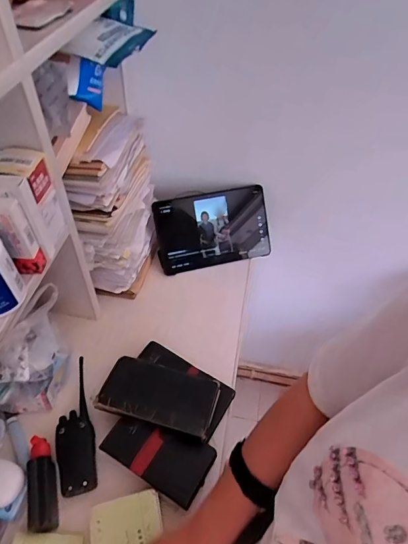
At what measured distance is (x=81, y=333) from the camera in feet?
2.485

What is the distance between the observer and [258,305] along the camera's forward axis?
3.815 feet

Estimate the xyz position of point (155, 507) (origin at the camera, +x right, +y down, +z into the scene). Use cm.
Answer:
(-6.5, 31.5, 50.6)

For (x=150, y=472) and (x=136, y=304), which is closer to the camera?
(x=150, y=472)

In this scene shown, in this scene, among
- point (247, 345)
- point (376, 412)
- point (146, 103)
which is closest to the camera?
point (376, 412)

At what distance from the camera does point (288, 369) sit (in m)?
1.346

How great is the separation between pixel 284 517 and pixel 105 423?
323 mm

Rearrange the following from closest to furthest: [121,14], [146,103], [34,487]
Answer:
[34,487]
[121,14]
[146,103]

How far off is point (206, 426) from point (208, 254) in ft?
1.214

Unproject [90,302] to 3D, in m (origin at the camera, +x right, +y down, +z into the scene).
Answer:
(-0.207, 0.055, 0.691)

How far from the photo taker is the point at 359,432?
26.2 centimetres

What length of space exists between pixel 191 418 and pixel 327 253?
0.603m

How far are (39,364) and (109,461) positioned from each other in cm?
17.4

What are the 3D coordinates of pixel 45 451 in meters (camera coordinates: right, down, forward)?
(-0.228, 0.258, 0.542)

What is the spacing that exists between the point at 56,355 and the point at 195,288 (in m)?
0.336

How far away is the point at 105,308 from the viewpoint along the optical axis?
2.567 ft

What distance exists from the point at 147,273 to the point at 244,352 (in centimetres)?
65.2

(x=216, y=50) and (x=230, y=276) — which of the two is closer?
(x=216, y=50)

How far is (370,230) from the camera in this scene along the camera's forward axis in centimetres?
89.3

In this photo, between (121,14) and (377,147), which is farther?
(377,147)

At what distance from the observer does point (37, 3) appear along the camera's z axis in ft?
1.591

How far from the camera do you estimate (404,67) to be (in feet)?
1.371

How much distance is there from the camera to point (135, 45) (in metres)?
0.518
